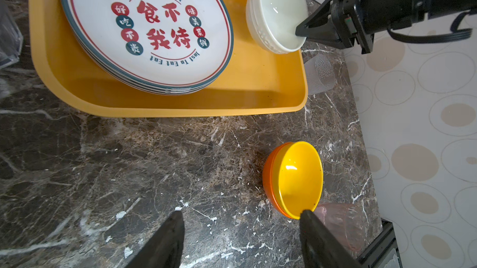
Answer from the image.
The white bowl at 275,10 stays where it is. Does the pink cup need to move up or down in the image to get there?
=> up
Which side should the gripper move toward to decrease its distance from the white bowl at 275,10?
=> right
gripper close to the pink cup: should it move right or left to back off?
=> left
